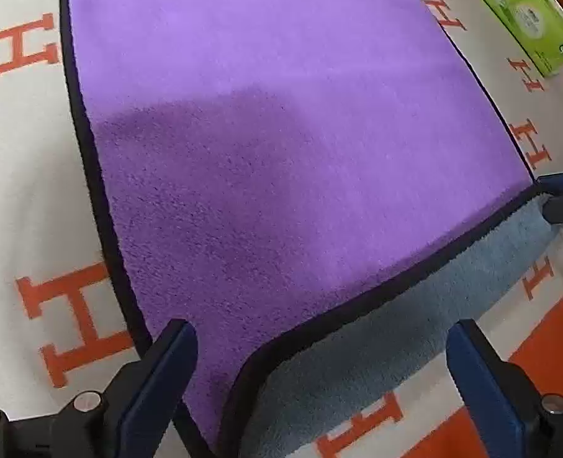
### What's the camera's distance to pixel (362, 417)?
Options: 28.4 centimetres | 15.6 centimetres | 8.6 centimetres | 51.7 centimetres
15.6 centimetres

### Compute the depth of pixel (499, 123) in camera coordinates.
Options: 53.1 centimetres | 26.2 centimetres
26.2 centimetres

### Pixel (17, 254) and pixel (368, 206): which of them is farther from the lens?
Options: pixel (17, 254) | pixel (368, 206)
pixel (368, 206)

